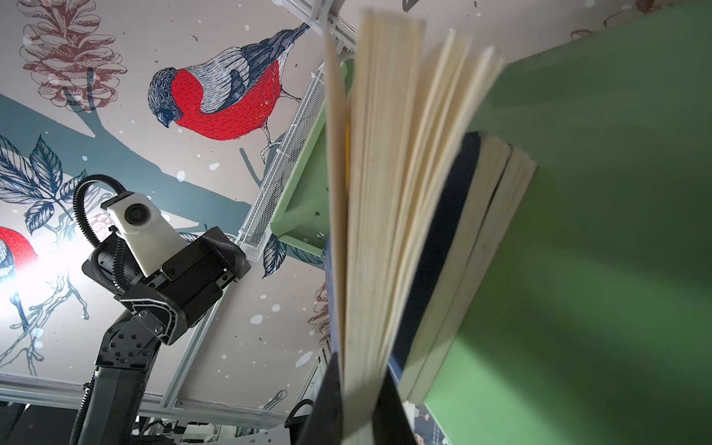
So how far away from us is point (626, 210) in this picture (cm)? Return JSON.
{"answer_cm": 9.5}

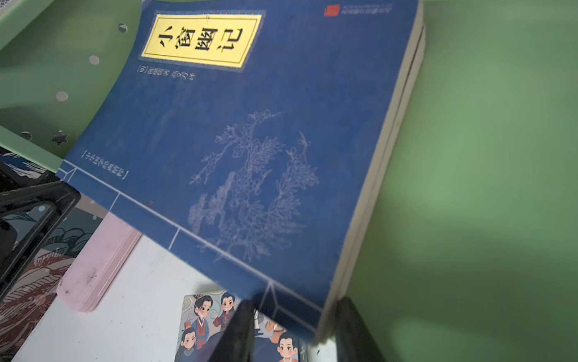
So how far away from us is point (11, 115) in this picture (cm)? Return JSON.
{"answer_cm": 16.1}

